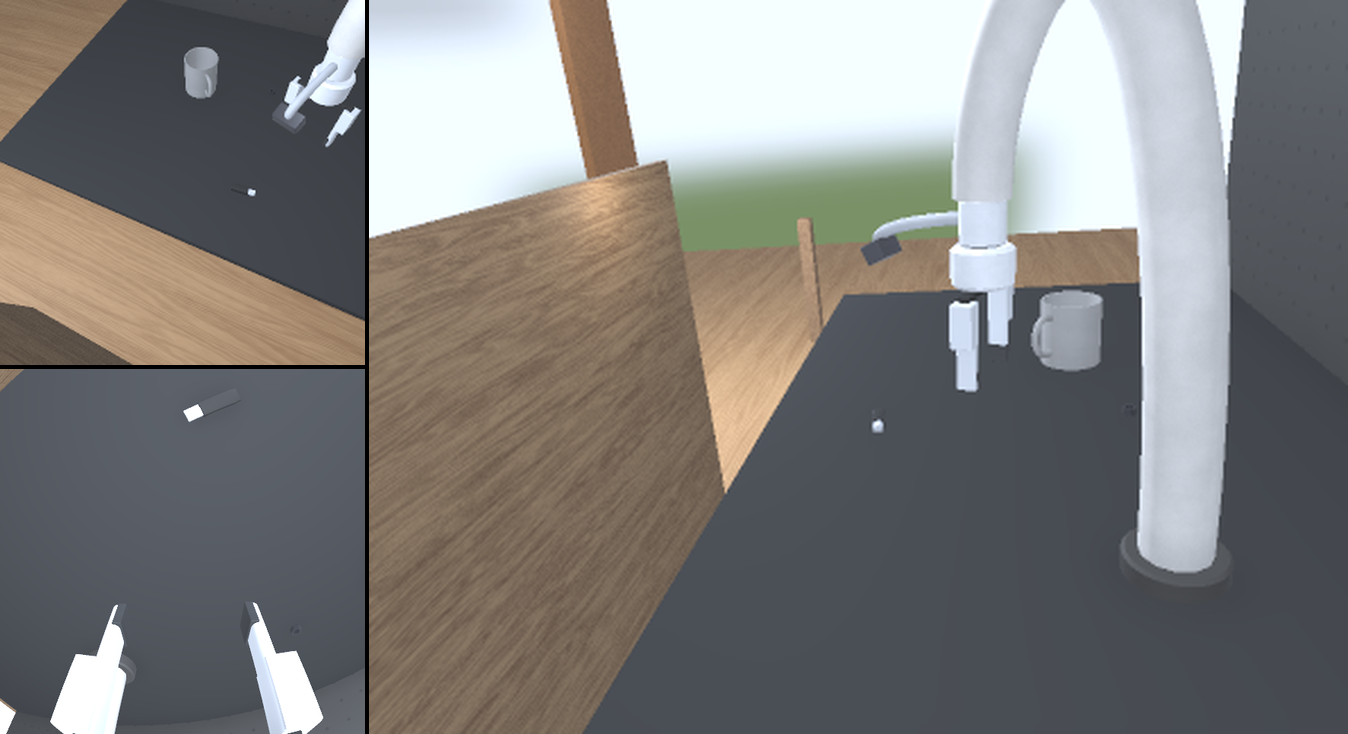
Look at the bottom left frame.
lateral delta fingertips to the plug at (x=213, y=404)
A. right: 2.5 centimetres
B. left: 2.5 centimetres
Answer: A
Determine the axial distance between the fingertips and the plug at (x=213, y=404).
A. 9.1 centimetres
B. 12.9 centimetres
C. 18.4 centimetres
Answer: A
